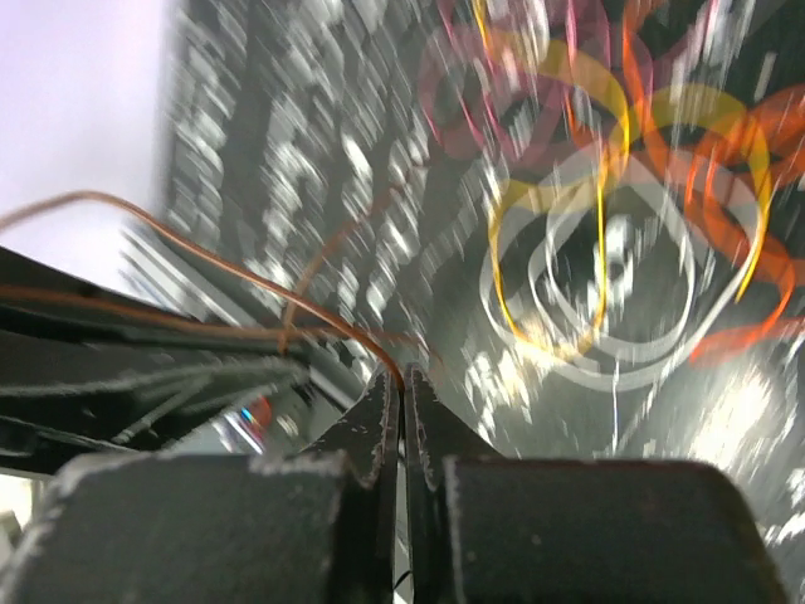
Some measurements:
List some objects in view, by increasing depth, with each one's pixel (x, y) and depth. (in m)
- yellow wire: [727, 118], 0.236 m
- orange wire: [658, 151], 0.256 m
- yellow wire: [608, 89], 0.267 m
- pink wire: [586, 24], 0.268 m
- white wire: [584, 371], 0.300 m

